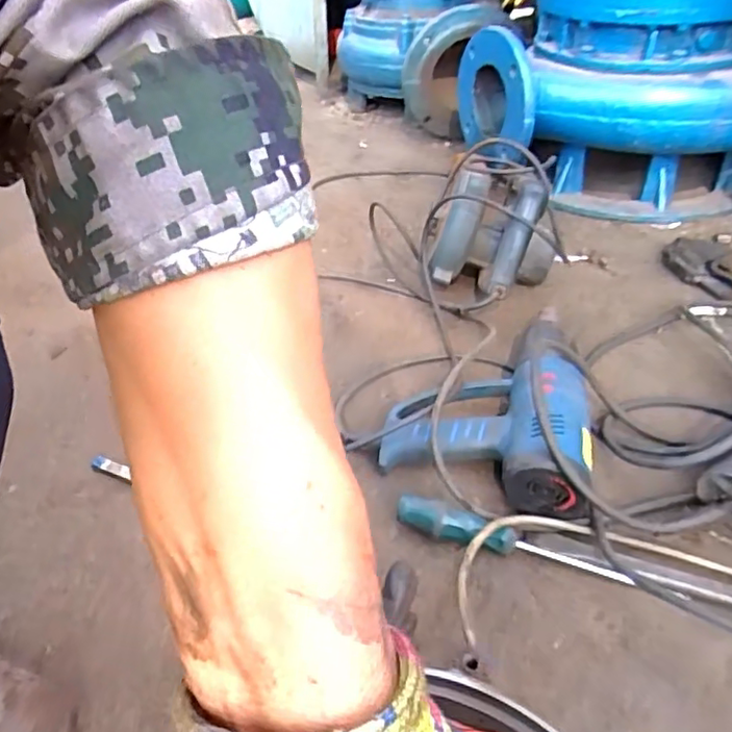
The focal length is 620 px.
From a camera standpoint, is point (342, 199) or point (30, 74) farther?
point (342, 199)

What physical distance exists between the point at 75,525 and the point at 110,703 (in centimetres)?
17.4

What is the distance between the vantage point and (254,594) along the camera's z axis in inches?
6.58

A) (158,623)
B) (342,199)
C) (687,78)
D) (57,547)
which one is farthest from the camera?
(342,199)

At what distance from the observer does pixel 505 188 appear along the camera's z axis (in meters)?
0.810

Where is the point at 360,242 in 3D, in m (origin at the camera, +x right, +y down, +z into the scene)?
(-0.012, -0.202, 0.992)

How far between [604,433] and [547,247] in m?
0.251

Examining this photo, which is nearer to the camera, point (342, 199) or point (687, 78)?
point (687, 78)

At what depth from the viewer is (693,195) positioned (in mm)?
1051

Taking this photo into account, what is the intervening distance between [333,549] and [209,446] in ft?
0.139

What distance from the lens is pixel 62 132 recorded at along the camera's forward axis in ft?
0.550

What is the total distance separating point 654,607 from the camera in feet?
1.804

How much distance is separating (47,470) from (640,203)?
0.925m

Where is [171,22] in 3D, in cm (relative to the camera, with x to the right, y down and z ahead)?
(-6.2, -10.9, 17.9)

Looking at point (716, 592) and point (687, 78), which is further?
point (687, 78)

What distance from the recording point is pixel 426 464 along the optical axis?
2.139 ft

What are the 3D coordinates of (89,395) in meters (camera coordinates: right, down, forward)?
(-0.343, 0.035, 0.740)

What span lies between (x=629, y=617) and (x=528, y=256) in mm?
433

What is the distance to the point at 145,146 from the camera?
0.543ft

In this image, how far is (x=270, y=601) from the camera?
0.166m

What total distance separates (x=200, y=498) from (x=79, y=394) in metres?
0.646

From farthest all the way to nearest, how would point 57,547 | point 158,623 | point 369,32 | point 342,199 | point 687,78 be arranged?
1. point 369,32
2. point 342,199
3. point 687,78
4. point 57,547
5. point 158,623

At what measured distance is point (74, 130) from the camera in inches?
6.50
